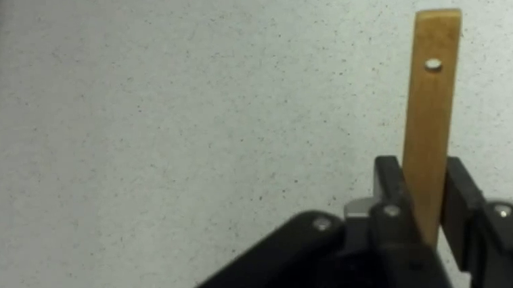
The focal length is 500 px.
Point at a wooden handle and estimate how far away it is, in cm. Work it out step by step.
Location: (434, 40)
Opposite edges: (406, 124), (450, 128)
Span in the image = √((450 − 406)² + (128 − 124)²) = 44 px
Real span ≈ 1.3 cm
Distance = focal length × real span ÷ span in the image = 500 × 1.3 ÷ 44 = 14.8 cm
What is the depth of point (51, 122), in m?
0.432
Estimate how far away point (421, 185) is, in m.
0.152
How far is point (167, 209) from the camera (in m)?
0.378
